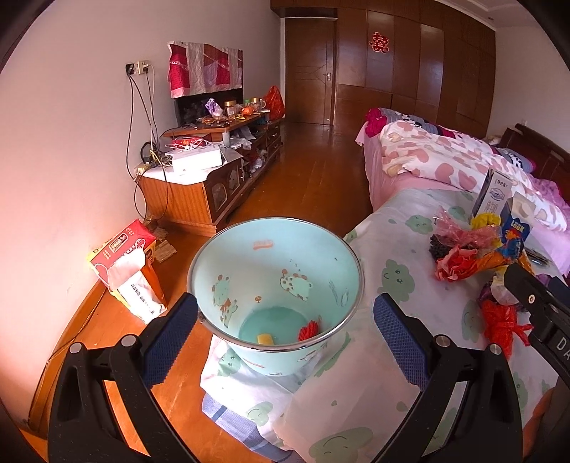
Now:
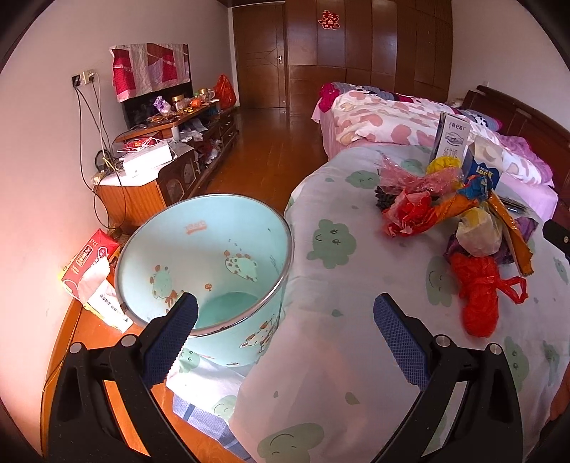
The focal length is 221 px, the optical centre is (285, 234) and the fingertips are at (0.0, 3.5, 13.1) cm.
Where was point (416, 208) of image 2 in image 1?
[465, 261]
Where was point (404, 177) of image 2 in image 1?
[455, 230]
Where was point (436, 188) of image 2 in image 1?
[478, 242]
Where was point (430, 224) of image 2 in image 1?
[471, 273]
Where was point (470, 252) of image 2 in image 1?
[498, 300]
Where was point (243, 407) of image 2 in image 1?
[298, 413]
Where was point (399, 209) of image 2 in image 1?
[450, 259]
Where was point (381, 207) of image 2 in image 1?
[433, 253]
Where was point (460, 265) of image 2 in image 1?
[489, 310]
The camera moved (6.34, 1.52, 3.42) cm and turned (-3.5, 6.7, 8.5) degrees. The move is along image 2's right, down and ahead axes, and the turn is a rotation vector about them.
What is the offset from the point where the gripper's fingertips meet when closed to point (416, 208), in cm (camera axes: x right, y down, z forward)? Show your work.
Match in image 1: (465, 261)
Lens distortion: too large to triangulate
Depth by eye ≈ 18.4 cm
Right of the camera ≈ 12.6 cm
Down from the camera ≈ -2.5 cm
From the fingertips = (right, down, depth) - fingertips = (12.6, -2.5, 18.4) - (0.0, 3.5, 13.1) = (12.6, -6.0, 5.3) cm
Would the fingertips close on that exact spot? no
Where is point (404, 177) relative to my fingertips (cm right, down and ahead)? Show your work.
Match in image 1: (455, 230)
Lens distortion: significant, but it mostly cancels in the depth
With the camera's turn undone = (455, 230) rotated by (3.5, -6.7, -8.5) degrees = (415, 196)
Disparity in y = 196 - 177 = 19 px
Pixels from centre = 196 - 234 = -38 px
Depth = (focal length × move down - pixels from centre × move ahead) / disparity = (221 × 1.52 - (-38) × 3.42) / 19 = (335.92 - (-129.96)) / 19 = 465.88 / 19 = 24.5 cm
Right of the camera ≈ 15.1 cm
Down from the camera ≈ -7.2 cm
From the fingertips = (right, down, depth) - fingertips = (15.1, -7.2, 24.5) - (0.0, 3.5, 13.1) = (15.1, -10.7, 11.4) cm
Would the fingertips close on that exact spot? no
